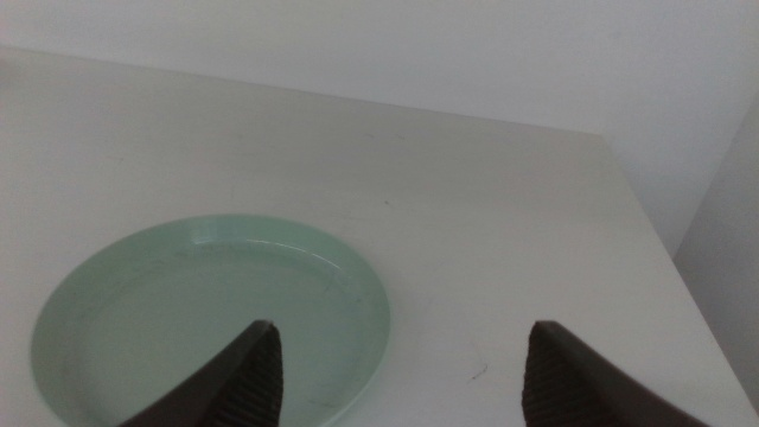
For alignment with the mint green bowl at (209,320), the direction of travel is left.
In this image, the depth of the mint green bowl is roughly 12.4 in.
